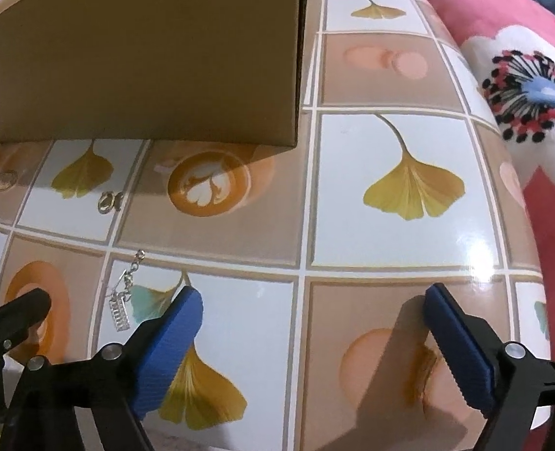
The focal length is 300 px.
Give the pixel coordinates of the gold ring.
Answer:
(108, 202)

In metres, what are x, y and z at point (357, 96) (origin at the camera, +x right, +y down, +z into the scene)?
(0.048, -0.080, 0.169)

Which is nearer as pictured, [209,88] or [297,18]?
[297,18]

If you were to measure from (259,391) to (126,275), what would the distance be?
3.19 inches

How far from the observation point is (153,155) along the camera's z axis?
16.1cm

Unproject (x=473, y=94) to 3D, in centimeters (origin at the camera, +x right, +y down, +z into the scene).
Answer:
(13.6, -9.2, 16.2)

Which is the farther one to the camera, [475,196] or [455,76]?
[455,76]

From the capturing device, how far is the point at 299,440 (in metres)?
0.10

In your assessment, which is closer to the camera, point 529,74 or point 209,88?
point 209,88

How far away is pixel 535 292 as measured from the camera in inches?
4.13

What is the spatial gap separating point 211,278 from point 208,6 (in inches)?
4.33

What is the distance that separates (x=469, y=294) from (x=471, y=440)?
6.9cm

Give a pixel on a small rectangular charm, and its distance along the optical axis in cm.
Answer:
(118, 298), 12.6 cm

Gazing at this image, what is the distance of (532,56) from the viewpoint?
6.33 inches

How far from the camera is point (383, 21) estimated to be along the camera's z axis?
20.8 cm

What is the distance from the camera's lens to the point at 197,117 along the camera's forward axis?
144mm

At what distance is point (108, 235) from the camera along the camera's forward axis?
141 mm

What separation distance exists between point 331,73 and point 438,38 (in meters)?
0.12

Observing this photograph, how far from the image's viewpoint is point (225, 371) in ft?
0.37
